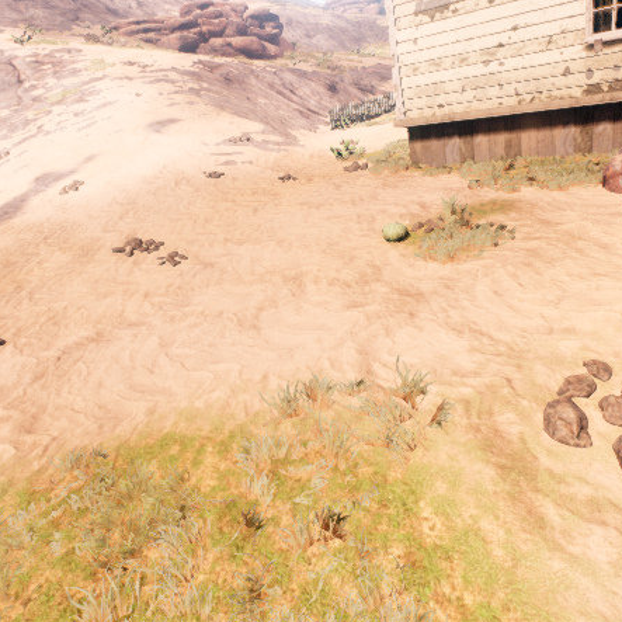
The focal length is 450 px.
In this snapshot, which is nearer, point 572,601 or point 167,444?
point 572,601

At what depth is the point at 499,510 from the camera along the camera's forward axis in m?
2.23

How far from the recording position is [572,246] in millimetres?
4604

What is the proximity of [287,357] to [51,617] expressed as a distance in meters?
2.10

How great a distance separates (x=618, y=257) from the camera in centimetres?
418

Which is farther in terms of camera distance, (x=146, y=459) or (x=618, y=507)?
(x=146, y=459)

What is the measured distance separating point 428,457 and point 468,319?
60.3 inches

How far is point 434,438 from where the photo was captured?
269 cm

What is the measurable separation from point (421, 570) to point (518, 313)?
2.32m

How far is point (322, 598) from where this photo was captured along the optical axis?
80.1 inches

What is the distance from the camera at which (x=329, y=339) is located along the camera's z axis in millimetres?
3881

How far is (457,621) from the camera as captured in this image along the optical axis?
1.89 m

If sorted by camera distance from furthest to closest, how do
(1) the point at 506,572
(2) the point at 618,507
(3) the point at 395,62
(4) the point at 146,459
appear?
1. (3) the point at 395,62
2. (4) the point at 146,459
3. (2) the point at 618,507
4. (1) the point at 506,572

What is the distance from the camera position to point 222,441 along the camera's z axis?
3.00 m

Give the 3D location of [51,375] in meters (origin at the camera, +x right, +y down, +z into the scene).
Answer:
(-2.30, 0.55, 4.10)

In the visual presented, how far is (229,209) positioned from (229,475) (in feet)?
22.3

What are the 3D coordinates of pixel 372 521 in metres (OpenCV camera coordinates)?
(0.30, 1.00, 2.30)

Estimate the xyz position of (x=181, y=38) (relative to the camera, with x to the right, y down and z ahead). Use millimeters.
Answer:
(-8375, -17690, 27209)

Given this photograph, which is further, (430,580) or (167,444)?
(167,444)

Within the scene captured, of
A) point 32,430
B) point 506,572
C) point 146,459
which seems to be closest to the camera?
point 506,572

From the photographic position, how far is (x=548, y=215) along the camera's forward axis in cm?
547

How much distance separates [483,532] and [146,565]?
1600 millimetres

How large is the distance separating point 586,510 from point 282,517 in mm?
1425
